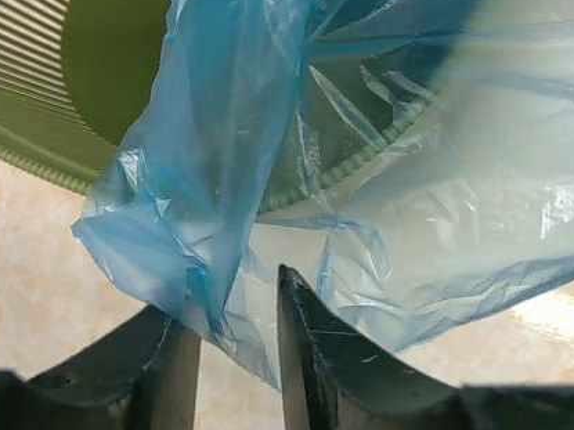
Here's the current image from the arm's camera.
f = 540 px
Prompt: camera-to-spot at (3, 115) minus camera-to-spot at (61, 173)? No need to be exact.
Response: 42 mm

Prompt: What distance is the spot at (26, 332) from the camera at? No need to be exact.
Response: 533 mm

Prompt: How far away from the viewer does the spot at (71, 115) sit? No need to be exact.
Response: 275 mm

Prompt: Is the spot at (515, 344) at less than 600 mm from the camera? Answer yes or no.
Response: yes

Prompt: The spot at (158, 358) or the spot at (73, 300), which one's closer?
Response: the spot at (158, 358)

